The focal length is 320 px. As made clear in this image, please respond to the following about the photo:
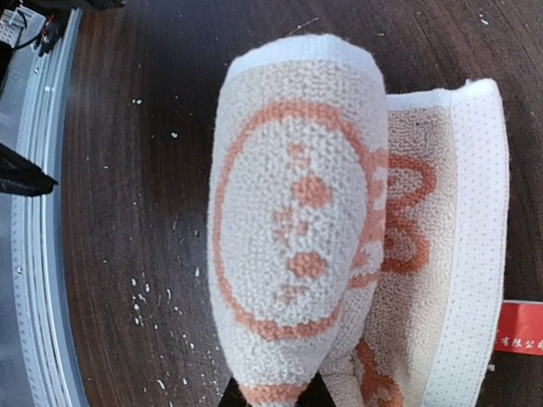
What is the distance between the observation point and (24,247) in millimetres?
275

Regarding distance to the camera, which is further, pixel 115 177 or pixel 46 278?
pixel 46 278

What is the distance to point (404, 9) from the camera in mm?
109

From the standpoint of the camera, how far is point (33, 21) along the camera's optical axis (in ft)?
1.510

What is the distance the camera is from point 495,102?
7.1cm

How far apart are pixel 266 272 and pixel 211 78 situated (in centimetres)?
12.8

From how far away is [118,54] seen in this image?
0.711 feet

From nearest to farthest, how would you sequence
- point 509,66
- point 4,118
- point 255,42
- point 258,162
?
point 258,162, point 509,66, point 255,42, point 4,118

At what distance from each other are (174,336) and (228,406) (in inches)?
3.89

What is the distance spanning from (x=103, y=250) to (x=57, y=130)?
16.5cm

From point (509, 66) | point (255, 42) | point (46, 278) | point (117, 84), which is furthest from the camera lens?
point (46, 278)

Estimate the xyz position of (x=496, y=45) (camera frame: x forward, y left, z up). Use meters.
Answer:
(0.090, -0.087, 0.061)

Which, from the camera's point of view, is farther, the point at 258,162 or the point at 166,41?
the point at 166,41

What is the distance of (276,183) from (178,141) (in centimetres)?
11.6

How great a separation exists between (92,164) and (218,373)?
0.566ft

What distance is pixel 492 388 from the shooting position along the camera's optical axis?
79 millimetres

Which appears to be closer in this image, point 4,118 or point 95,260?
point 95,260

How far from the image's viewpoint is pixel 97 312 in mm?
190

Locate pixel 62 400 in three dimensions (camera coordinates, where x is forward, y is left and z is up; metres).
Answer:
(0.218, 0.203, -0.193)

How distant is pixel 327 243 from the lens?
0.200 feet

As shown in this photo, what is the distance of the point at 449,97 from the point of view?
0.079 metres

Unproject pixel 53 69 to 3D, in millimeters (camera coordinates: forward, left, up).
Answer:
(305, 274, 167)

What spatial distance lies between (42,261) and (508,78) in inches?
14.39
